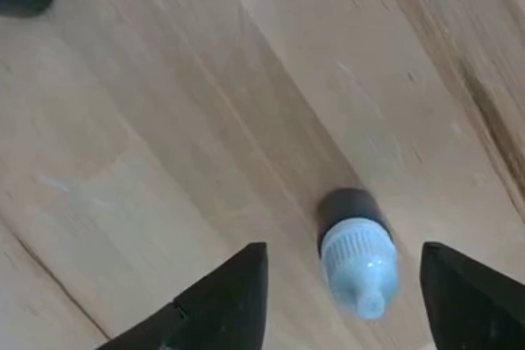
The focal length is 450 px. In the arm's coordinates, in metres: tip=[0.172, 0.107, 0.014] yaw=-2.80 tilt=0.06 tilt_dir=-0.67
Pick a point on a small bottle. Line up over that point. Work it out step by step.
Small bottle: at (358, 250)
Going straight down, the gripper lands at: (354, 267)
Error right in the picture ≈ 0.001 m
Error up in the picture ≈ 0.010 m
Picture right, in the arm's axes = (cos(yaw), sin(yaw)) = (cos(-2.80), sin(-2.80)) = (-0.942, -0.335)
Picture up, in the arm's axes = (-sin(yaw), cos(yaw)) = (0.335, -0.942)
Move = error right · picture right + error up · picture up = 0.001 · (-0.942, -0.335) + 0.010 · (0.335, -0.942) = (0.002, -0.010) m
Goal = tip + move = (0.172, 0.107) + (0.002, -0.010) = (0.174, 0.097) m
Length of the move = √(0.002² + (-0.010)²) = 0.010 m
Lined up to begin with (within 0.02 m)? 0.010 < 0.02, so yes
